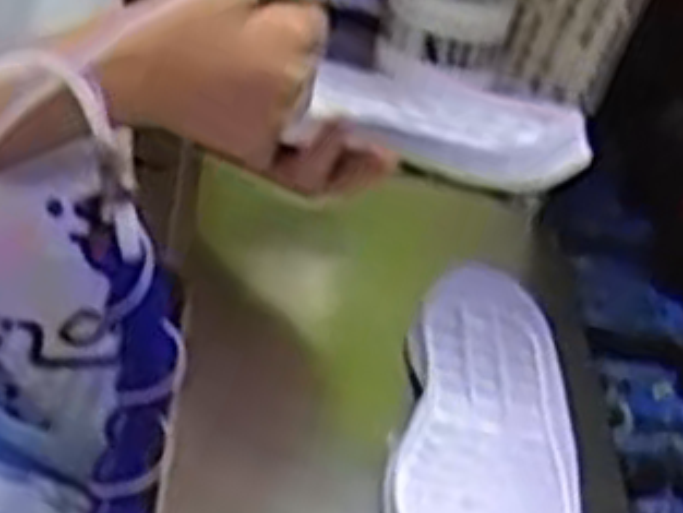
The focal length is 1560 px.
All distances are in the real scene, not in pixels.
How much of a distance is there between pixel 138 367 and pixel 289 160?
0.913ft

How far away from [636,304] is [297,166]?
34.4cm

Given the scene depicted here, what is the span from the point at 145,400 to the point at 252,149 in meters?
0.199

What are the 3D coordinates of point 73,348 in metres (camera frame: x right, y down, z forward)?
(-0.156, 0.054, 0.922)

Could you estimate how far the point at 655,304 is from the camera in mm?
1142

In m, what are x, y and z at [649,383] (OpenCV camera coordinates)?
(0.203, 0.083, 1.016)

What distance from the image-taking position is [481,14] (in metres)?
1.334

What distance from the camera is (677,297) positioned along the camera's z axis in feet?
3.789

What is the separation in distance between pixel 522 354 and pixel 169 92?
26.6 centimetres

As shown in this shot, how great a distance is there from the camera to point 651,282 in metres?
1.163

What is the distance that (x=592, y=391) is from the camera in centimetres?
101.1

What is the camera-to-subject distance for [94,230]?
0.906 meters

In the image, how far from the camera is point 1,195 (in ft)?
2.930

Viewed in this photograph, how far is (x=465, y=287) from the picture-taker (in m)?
0.973

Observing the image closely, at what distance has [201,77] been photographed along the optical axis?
784 millimetres

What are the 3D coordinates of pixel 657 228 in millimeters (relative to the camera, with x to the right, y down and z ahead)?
(243, -22, 1193)

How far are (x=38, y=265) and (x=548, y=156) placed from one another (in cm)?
29.6
